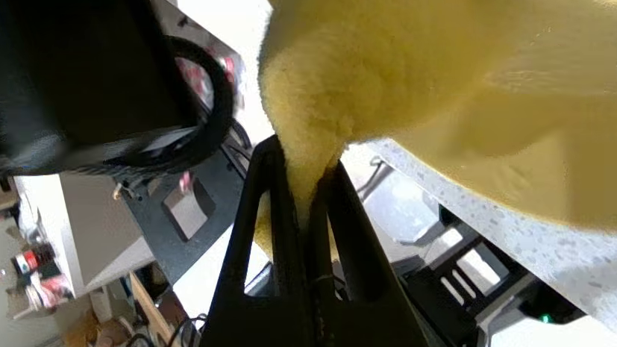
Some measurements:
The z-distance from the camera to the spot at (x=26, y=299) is 5.0 ft.
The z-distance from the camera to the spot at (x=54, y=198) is 4.5 ft.
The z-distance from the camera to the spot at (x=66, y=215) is 4.5 ft.
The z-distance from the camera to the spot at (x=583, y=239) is 0.7 ft.
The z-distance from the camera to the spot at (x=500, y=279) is 2.9 ft.
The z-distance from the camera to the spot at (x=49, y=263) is 5.1 ft.
